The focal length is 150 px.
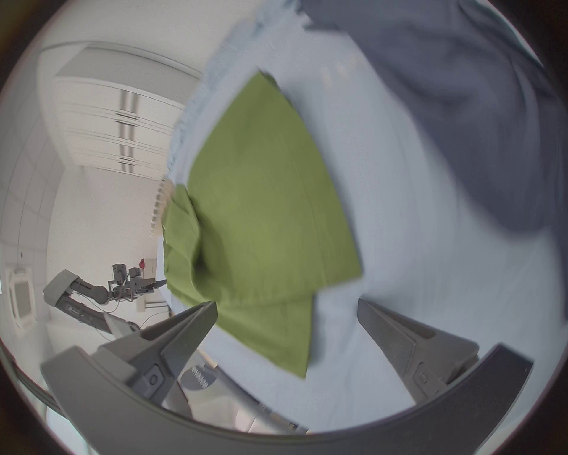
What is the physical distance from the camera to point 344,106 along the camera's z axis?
0.324 ft

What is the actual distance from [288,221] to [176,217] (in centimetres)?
24.5

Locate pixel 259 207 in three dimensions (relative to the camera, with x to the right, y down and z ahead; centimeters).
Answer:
(-2.3, -2.0, 14.4)

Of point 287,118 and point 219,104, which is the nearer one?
point 287,118

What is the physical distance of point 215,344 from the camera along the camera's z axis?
0.20 m

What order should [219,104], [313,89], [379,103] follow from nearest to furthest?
[379,103] → [313,89] → [219,104]

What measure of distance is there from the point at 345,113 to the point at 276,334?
19.2 centimetres

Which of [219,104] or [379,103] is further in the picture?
[219,104]

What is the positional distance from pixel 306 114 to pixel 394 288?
158 millimetres

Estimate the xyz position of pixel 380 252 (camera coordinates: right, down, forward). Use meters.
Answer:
(0.056, 0.014, 0.079)

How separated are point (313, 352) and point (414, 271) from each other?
92mm

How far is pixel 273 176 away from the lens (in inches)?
5.31

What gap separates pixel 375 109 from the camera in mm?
82

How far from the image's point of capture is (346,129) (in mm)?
98

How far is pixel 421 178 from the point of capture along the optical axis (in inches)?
2.56

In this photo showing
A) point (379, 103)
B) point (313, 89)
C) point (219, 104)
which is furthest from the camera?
point (219, 104)

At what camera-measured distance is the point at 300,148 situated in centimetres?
12.2

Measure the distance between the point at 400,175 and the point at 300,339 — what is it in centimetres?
13.4

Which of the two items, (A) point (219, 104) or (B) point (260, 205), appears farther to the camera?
(A) point (219, 104)

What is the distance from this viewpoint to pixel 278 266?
126mm

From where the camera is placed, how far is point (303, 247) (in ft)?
0.37

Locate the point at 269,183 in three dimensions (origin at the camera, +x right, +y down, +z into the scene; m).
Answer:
(-0.013, -0.041, 0.137)

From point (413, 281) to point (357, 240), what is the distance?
40 millimetres
